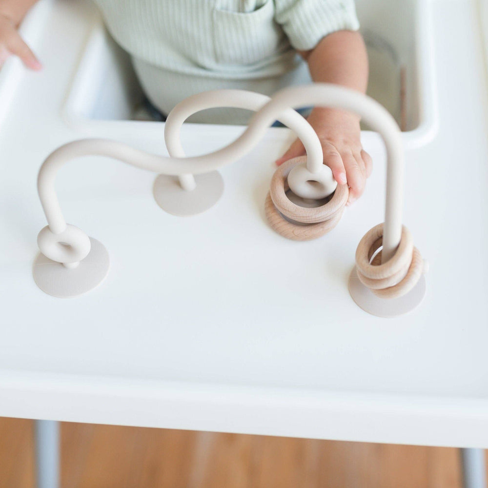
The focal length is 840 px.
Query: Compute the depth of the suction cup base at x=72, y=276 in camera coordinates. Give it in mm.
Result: 634 mm
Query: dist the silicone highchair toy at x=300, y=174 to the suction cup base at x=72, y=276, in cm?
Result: 18.8 cm
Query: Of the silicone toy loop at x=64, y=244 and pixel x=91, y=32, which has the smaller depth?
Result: the silicone toy loop at x=64, y=244
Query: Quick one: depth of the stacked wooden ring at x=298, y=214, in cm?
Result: 62.7 cm
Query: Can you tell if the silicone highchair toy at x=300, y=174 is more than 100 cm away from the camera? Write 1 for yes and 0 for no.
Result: 0
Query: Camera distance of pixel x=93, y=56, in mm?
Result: 773 mm
